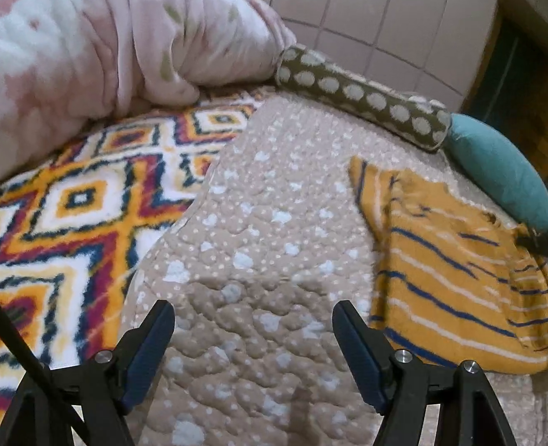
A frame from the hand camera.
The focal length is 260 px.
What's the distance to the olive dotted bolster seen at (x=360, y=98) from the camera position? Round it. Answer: 0.47 m
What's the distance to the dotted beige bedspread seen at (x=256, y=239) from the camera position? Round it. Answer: 0.19 m
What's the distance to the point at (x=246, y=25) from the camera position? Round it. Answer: 0.35 m
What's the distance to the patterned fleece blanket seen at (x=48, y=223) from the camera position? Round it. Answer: 0.15 m
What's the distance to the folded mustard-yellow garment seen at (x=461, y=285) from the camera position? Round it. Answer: 0.16 m
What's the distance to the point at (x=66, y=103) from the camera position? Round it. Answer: 0.19 m
